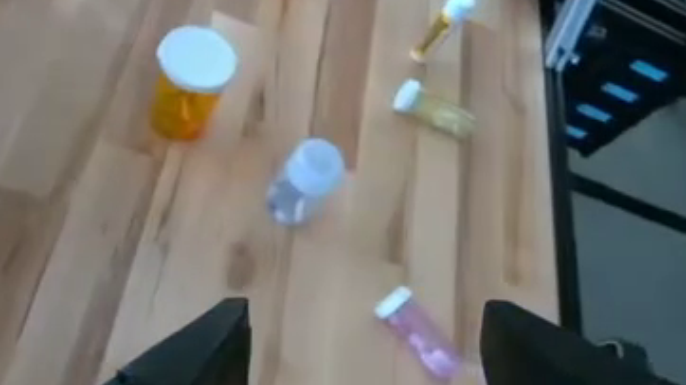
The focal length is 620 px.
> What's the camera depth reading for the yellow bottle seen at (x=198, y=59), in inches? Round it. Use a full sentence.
Relative to the camera, the yellow bottle seen at (x=198, y=59) sits at a depth of 14 inches.
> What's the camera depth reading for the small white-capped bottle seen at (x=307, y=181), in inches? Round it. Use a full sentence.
Relative to the camera, the small white-capped bottle seen at (x=307, y=181) sits at a depth of 15 inches.
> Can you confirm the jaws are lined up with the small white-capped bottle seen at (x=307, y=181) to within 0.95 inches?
Nope
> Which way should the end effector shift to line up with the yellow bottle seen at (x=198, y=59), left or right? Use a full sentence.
To center on the yellow bottle seen at (x=198, y=59), the arm must translate left.
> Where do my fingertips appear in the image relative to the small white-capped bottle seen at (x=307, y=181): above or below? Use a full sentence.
In the image, the fingertips are below the small white-capped bottle seen at (x=307, y=181).
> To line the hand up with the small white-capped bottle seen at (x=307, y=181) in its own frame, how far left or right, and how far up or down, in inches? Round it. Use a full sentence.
Aligning the claw with the small white-capped bottle seen at (x=307, y=181) in the end effector's frame takes 1 inch left and 2 inches down.
